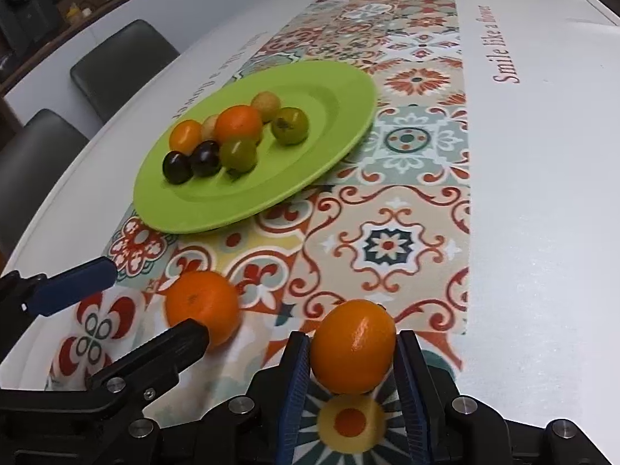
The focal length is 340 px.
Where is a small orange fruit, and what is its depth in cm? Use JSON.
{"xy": [353, 346], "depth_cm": 11.1}
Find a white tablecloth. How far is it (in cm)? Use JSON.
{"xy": [597, 226], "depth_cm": 15.5}
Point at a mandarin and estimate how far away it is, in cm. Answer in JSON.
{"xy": [202, 304], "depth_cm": 14.9}
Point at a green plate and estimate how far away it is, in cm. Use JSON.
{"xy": [324, 143], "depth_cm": 22.2}
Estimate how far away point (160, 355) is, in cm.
10.5
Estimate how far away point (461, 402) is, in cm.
7.7
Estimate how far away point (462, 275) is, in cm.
15.9
